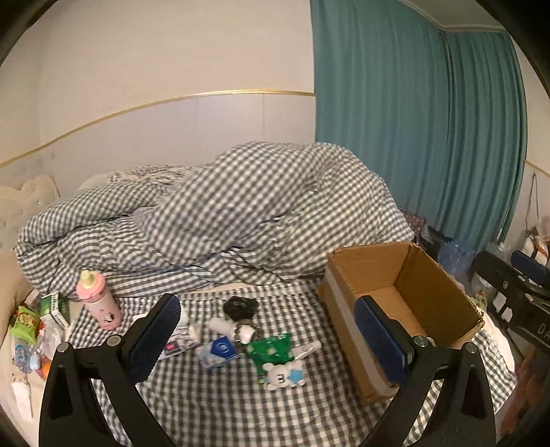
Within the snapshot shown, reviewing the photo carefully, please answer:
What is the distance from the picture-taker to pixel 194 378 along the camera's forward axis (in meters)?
0.312

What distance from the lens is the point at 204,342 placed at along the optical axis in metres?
0.393

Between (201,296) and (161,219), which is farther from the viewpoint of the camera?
(201,296)

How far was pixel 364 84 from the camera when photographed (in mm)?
1112

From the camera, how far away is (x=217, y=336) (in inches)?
16.00

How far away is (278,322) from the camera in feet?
1.439

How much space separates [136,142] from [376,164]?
5.743ft

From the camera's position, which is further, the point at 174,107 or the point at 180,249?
the point at 174,107

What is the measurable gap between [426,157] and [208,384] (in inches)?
88.50

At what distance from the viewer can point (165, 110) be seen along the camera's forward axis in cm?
98.9

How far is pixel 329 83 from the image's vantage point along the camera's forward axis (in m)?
1.094

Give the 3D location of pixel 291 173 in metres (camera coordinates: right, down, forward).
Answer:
(0.059, -0.148, 0.490)

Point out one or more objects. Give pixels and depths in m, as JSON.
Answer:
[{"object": "checked bedsheet", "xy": [223, 405], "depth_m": 0.269}, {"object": "pink bottle", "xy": [100, 303], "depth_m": 0.354}, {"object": "cardboard box", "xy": [439, 281], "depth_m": 0.321}, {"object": "blue-and-white carton", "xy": [220, 350], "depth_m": 0.355}, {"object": "green foil packet", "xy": [271, 348], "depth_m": 0.348}, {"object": "white bear-shaped toy", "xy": [283, 374], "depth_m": 0.295}]

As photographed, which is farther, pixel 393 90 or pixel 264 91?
pixel 393 90

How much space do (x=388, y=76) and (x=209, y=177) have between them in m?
1.664

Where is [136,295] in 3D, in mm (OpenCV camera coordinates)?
(-344, 158, 471)

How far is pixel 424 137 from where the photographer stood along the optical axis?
138.3 cm

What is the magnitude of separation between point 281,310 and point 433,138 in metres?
2.111
